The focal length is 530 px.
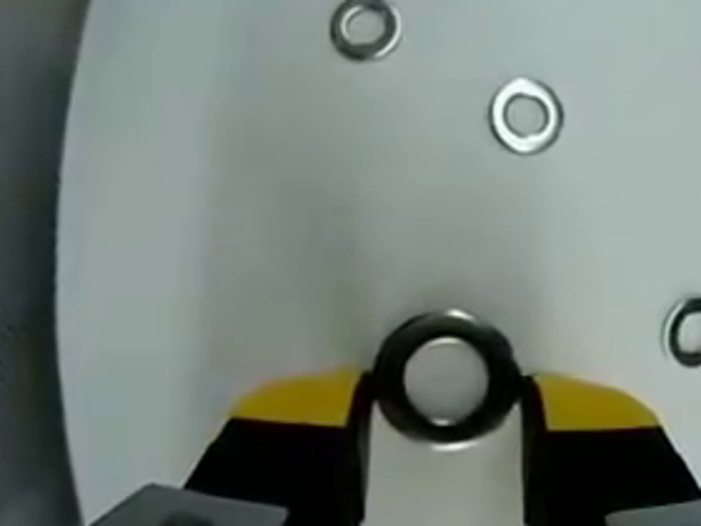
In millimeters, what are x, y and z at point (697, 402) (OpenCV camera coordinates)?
(91, 43, 120)

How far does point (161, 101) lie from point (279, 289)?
0.064 metres

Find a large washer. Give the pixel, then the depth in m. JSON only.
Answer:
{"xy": [444, 379], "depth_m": 0.131}

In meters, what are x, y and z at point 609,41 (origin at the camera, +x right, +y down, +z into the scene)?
(0.069, -0.058, 0.121)

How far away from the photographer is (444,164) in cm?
13.0

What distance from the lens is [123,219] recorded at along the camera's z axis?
145 millimetres

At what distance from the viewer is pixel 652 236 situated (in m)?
0.121

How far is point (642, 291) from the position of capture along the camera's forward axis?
0.400ft

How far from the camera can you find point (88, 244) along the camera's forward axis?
5.81 inches

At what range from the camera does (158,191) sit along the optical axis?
0.143m

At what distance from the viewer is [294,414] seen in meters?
0.093

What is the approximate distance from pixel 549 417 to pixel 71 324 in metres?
0.135

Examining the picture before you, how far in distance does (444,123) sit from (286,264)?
54 mm

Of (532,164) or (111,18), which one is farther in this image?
(111,18)

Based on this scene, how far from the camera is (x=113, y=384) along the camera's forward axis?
14.7 centimetres

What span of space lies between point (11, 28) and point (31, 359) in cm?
11.2
